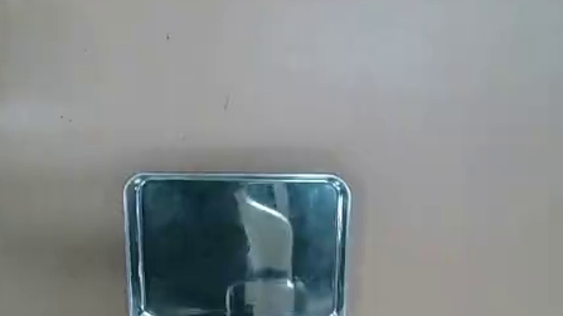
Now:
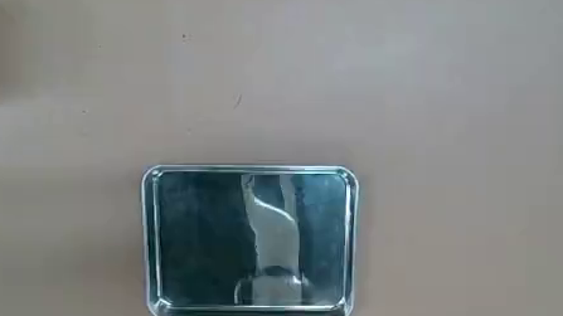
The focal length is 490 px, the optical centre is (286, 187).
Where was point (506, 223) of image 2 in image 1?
[505, 232]
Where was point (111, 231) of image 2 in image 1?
[93, 241]
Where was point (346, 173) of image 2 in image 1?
[338, 181]
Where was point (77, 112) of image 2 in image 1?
[56, 117]
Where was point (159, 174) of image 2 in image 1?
[142, 183]
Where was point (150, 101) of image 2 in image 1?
[133, 106]
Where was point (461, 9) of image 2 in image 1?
[458, 9]
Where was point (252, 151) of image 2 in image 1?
[240, 158]
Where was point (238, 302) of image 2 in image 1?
[229, 312]
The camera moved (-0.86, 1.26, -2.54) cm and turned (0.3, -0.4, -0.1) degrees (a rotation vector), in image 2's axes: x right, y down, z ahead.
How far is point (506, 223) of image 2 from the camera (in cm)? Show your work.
Match in image 1: (505, 232)
Lens distortion: small
With the camera's turn undone = (505, 232) rotated by (-0.3, 0.4, 0.1) degrees = (509, 235)
Shift in y = 235 - 223 = 12 px
Pixels from centre = 235 - 187 = 48 px
Depth = (focal length * move down - pixels from centre * move ahead) / shift = (490 * 1.26 - 48 * (-2.54)) / 12 = (617.4 - (-121.92)) / 12 = 739.32 / 12 = 61.6 cm
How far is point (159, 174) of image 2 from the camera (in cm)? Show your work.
Match in image 1: (142, 183)
Lens distortion: small
With the camera's turn undone = (142, 183) rotated by (-0.3, 0.4, 0.1) degrees = (146, 185)
Shift in x = 146 - 159 = -13 px
Pixels from centre = 146 - 286 = -140 px
Depth = (focal length * move right - pixels from centre * move ahead) / shift = (490 * (-0.86) - (-140) * (-2.54)) / (-13) = (-421.4 - 355.6) / (-13) = -777 / (-13) = 59.8 cm
